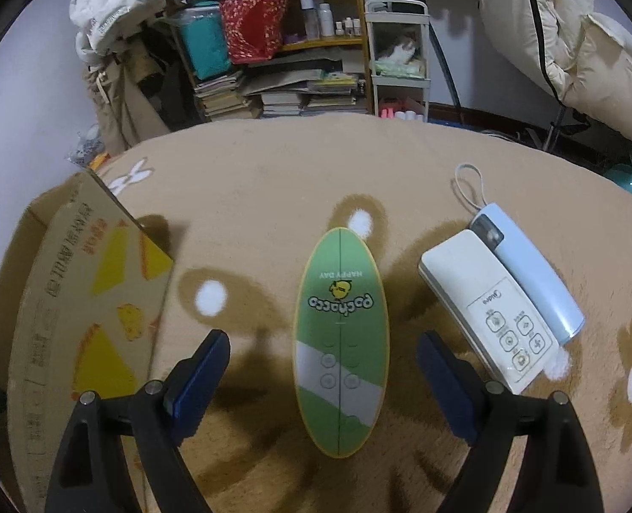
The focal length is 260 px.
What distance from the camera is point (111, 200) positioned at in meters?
0.127

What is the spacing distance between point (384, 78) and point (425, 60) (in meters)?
0.182

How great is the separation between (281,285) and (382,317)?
6.9 centimetres

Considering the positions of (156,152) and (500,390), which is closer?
(500,390)

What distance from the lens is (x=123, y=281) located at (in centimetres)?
13.7

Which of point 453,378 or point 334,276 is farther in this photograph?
point 334,276

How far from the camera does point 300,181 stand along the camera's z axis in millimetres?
230

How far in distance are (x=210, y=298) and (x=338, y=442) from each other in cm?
12.8

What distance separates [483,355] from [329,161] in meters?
0.209

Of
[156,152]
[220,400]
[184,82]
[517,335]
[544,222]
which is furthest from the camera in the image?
[184,82]

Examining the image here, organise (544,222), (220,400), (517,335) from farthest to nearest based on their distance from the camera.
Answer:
(544,222) > (220,400) > (517,335)

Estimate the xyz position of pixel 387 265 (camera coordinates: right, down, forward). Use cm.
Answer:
(4.8, 0.6, 17.0)

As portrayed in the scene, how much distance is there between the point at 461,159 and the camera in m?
0.224

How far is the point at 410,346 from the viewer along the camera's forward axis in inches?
5.51

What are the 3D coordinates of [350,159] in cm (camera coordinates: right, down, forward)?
(3.3, -9.3, 23.9)

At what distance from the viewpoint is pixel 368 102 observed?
0.815m

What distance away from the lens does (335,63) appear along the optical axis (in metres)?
0.773

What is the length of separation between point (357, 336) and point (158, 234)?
0.673 ft

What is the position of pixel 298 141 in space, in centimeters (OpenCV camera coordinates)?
(-2.0, -12.8, 27.2)

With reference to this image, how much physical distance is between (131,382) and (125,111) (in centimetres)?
114.9

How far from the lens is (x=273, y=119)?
1.058ft

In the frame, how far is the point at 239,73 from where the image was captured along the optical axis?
78.8 centimetres
